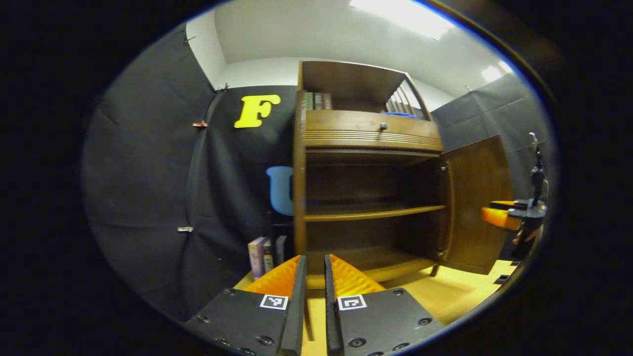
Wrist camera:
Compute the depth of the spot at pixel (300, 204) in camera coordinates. About 42.7 cm from the camera.
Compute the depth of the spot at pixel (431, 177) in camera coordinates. About 54.8 cm from the camera.
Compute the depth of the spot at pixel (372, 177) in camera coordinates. About 79.0 cm from the camera.
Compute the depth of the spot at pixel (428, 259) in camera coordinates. About 49.1 cm from the camera.
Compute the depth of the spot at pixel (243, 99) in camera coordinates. About 94.0 cm from the camera.
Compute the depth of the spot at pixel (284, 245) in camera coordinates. About 52.7 cm from the camera.
